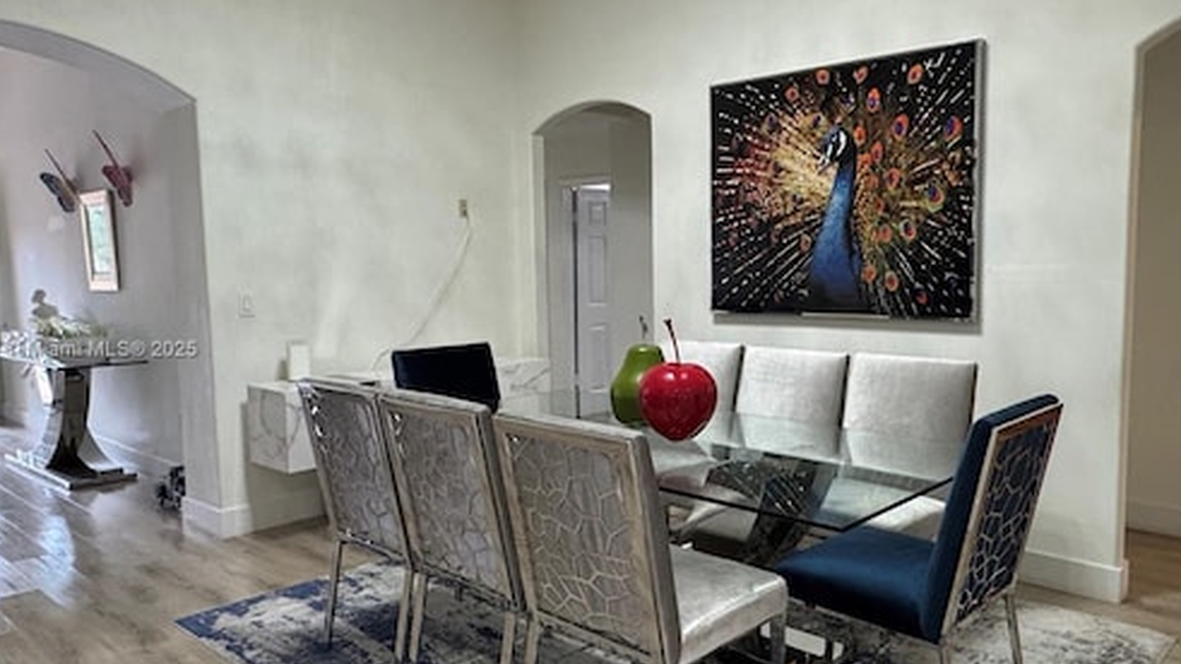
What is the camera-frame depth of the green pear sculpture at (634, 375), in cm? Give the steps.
Edge pixels: (646, 319), (618, 422)
True span across the line of sight ≈ 39.4 cm
Span in pixels = √((646 - 618)² + (422 - 319)²) = 107 px
Focal length ≈ 890 px
Depth = focal length × true span / span in pixels = 890 × 39.4 / 107 = 327.7 cm
